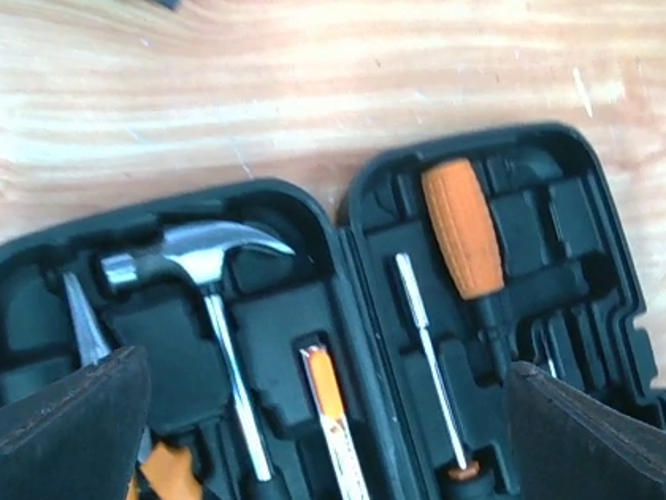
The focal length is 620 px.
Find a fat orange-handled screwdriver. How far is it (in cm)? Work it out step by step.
Position in the image: (455, 200)
Opposite edges: (452, 279), (501, 262)
Size in the image = √((501 - 452)² + (279 - 262)²) = 52 px
Actual size ≈ 2.5 cm
Depth = focal length · actual size / size in the image = 620 · 2.5 / 52 = 29.8 cm
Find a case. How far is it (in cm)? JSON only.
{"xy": [573, 289], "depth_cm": 32.0}
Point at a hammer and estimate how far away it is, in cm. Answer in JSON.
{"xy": [192, 250], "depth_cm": 23.9}
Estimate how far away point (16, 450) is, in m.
0.088
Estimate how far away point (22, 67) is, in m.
0.245
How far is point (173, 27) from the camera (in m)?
0.268
